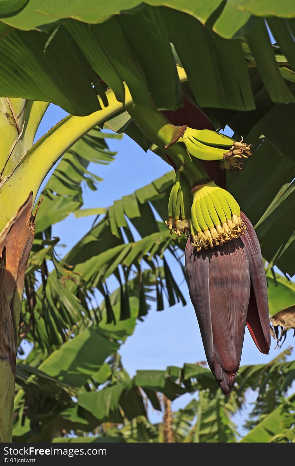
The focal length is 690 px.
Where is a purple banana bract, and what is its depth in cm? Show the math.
Position in the image: (230, 301)
Endpoints: (228, 392), (241, 212)
Apparent size = √((241 − 228)² + (392 − 212)²) = 180 px
Real size ≈ 26.4 cm
Distance = focal length × real size / apparent size = 690 × 26.4 / 180 = 101.2 cm
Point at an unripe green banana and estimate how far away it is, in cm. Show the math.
Position in the image: (215, 147)
Endpoints: (181, 136), (246, 157)
Apparent size = √((246 − 181)² + (157 − 136)²) = 68 px
Real size ≈ 10.6 cm
Distance = focal length × real size / apparent size = 690 × 10.6 / 68 = 107.6 cm
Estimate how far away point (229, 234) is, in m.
1.014
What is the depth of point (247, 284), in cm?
99.7
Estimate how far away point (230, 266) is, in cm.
100.3
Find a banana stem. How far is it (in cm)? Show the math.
Position in the image: (167, 138)
Endpoints: (134, 104), (207, 182)
Apparent size = √((207 − 134)² + (182 − 104)²) = 107 px
Real size ≈ 16.7 cm
Distance = focal length × real size / apparent size = 690 × 16.7 / 107 = 107.7 cm
